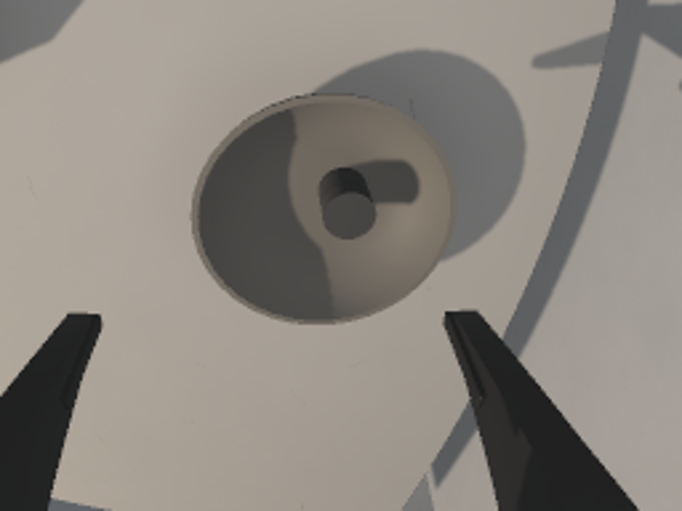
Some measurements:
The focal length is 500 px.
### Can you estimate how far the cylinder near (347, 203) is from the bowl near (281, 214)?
Looks like 4.2cm.

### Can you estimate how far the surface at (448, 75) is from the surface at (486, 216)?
Looks like 8.0cm.

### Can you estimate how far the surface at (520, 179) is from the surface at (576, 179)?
Looks like 11.0cm.

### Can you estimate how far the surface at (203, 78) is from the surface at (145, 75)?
Looks like 2.6cm.

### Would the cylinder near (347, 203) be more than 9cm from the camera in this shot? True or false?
True

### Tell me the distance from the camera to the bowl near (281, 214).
Roughly 23.6cm from the viewpoint.

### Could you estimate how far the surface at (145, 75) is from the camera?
I'd estimate 19.2cm.

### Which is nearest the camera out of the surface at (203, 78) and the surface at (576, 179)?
The nearer one is the surface at (203, 78).

